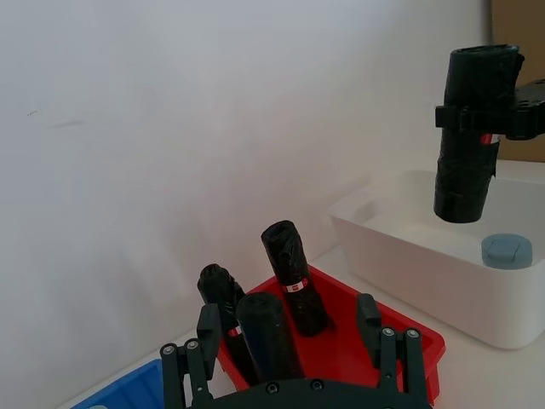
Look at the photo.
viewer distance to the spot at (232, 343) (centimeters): 37.5
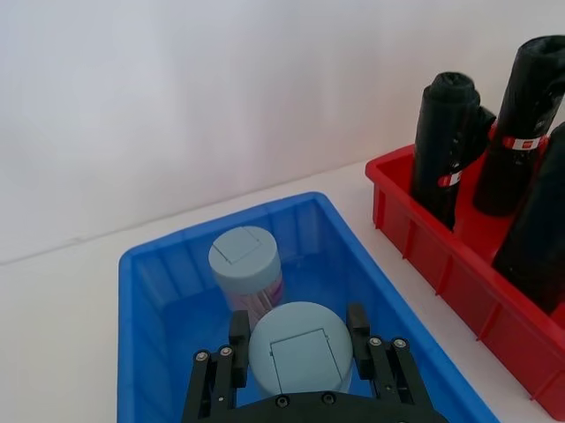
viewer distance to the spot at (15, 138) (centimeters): 30.0
